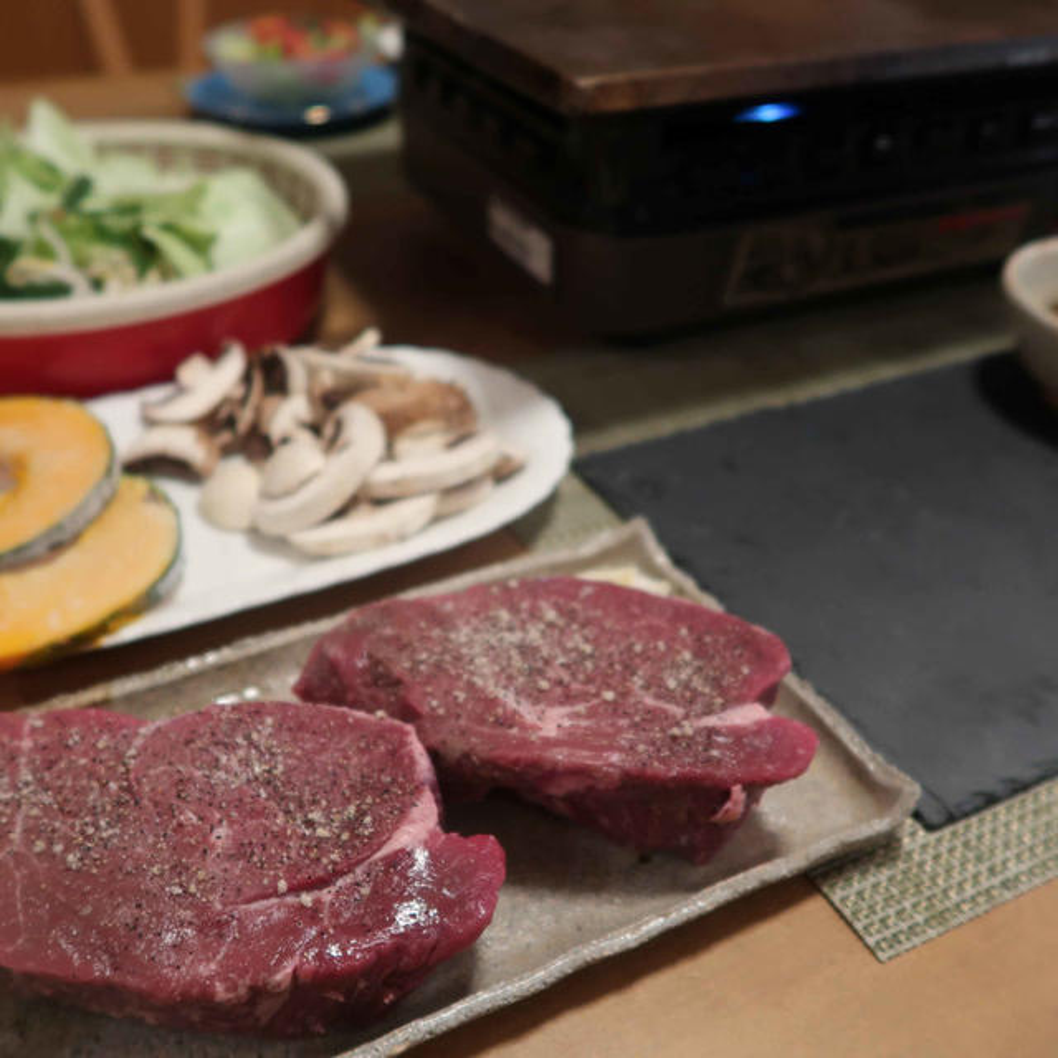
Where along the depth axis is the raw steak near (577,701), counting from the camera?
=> Around 44.6 cm.
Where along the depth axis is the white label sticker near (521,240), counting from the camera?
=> Around 62.5 cm.
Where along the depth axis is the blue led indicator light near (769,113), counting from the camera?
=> Around 57.2 cm.
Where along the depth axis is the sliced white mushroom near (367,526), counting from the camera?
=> Around 52.5 cm.
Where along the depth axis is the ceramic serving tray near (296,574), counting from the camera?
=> Around 51.6 cm.
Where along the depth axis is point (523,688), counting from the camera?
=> Around 44.9 cm.
